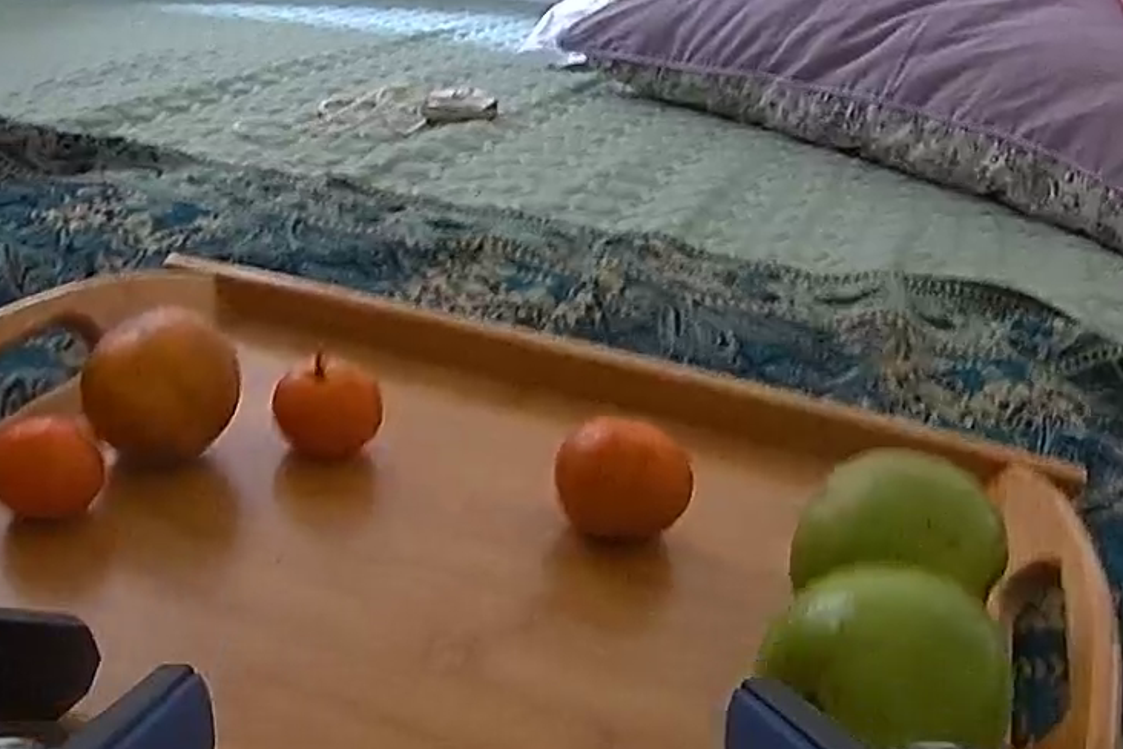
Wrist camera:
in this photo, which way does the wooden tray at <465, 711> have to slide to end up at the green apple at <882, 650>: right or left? right
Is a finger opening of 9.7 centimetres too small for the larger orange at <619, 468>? no
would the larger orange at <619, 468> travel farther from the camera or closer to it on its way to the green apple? closer
